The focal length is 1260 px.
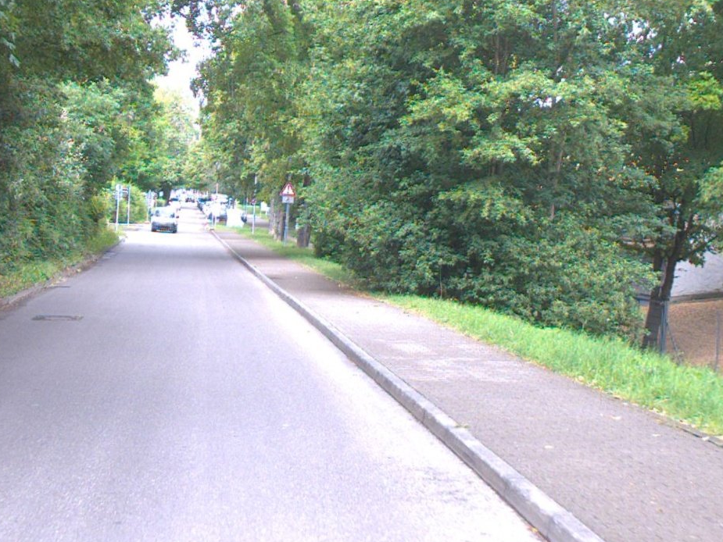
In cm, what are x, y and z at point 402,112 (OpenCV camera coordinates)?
(90, -339, 2827)

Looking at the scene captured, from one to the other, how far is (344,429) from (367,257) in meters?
22.0

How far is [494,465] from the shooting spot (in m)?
8.19

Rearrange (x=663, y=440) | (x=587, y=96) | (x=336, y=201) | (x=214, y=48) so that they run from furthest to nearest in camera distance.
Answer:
(x=214, y=48)
(x=336, y=201)
(x=587, y=96)
(x=663, y=440)

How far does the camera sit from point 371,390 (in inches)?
504

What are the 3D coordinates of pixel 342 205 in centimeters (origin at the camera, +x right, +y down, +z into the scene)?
(-43, -143, 2911)

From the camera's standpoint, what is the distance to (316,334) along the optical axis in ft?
63.2

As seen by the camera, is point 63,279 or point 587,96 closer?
point 587,96

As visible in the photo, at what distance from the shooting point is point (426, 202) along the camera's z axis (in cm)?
2874

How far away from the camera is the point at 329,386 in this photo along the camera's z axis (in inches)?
511

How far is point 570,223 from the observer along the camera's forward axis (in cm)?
2742

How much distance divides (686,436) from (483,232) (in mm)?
19230

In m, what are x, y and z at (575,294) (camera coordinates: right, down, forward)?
(4.66, 0.47, 27.98)

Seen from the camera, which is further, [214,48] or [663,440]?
[214,48]

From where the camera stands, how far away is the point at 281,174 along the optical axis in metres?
57.6

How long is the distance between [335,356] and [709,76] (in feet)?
65.9

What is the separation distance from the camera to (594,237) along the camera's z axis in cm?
2887

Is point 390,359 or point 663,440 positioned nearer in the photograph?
point 663,440

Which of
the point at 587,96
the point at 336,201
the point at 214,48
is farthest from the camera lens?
the point at 214,48

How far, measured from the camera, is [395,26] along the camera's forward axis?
2642cm

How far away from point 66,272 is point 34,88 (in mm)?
12906

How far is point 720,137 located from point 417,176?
12481mm

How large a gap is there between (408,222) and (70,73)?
32.0 ft
